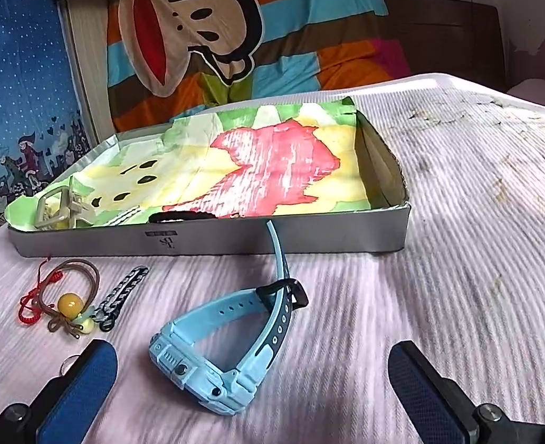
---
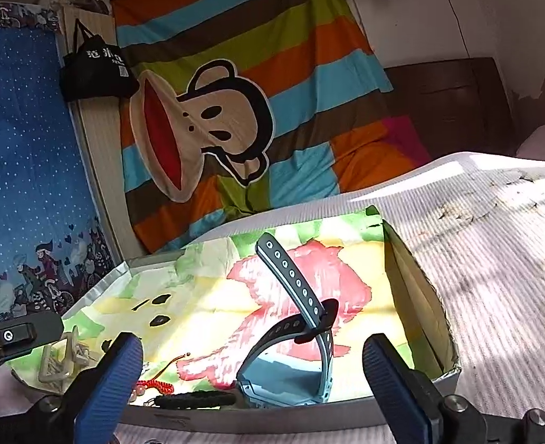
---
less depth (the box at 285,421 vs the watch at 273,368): box
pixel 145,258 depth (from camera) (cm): 41.9
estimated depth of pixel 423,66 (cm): 135.5
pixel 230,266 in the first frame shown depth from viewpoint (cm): 21.0
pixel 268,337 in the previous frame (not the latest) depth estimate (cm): 14.1
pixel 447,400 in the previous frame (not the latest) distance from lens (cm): 6.7
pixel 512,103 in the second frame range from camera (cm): 125.5
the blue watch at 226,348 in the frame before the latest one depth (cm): 15.6
